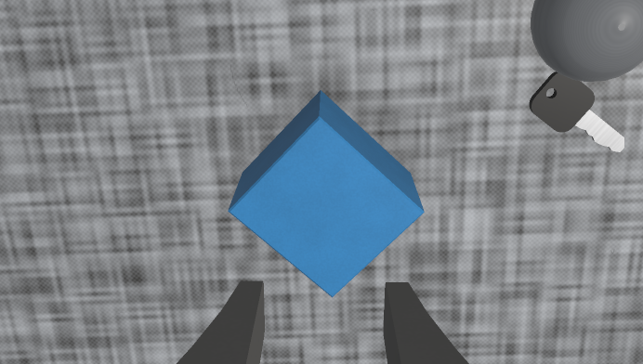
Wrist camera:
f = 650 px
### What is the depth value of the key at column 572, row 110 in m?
0.250

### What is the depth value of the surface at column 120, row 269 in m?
0.280

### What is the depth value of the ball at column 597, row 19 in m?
0.202

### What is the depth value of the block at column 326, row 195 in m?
0.222

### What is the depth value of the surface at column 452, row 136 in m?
0.258

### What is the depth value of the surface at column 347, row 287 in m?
0.282

